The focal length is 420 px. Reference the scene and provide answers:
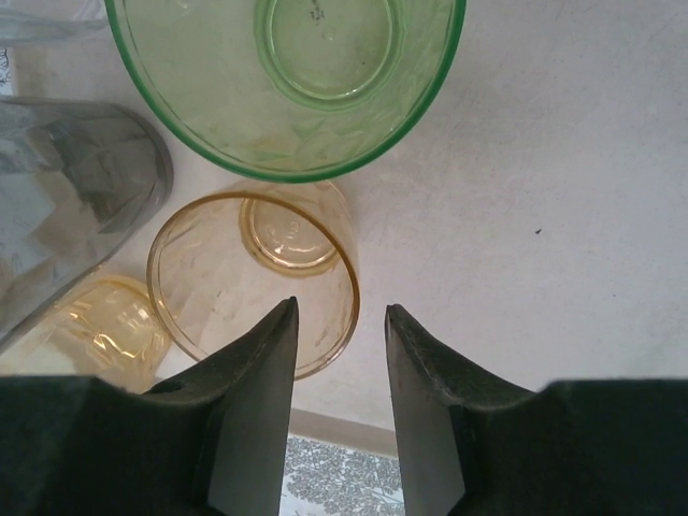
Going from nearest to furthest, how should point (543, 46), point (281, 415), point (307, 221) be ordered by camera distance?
point (281, 415)
point (543, 46)
point (307, 221)

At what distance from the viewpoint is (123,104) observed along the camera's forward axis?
0.644ft

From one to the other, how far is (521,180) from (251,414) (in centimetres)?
16.6

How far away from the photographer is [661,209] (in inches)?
7.58

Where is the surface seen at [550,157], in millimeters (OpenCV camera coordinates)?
(92, -44, 188)

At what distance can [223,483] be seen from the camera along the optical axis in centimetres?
6.6

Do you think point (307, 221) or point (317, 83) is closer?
point (317, 83)

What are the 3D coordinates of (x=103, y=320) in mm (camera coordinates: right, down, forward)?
(-116, 31, 201)

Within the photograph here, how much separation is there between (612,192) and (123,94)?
0.754 ft

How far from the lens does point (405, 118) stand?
104mm

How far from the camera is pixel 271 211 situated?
20.7cm

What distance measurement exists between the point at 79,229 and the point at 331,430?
0.641 ft

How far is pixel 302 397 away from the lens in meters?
0.260

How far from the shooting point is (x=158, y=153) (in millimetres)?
196

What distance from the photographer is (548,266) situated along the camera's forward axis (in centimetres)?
20.9

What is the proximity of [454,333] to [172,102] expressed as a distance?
180 mm

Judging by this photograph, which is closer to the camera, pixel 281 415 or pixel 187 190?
pixel 281 415

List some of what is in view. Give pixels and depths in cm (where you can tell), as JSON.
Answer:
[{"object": "small orange glass", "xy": [252, 281]}, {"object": "green glass", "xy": [285, 82]}, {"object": "grey glass", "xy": [74, 194]}, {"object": "pink tray", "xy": [539, 162], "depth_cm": 19.0}]
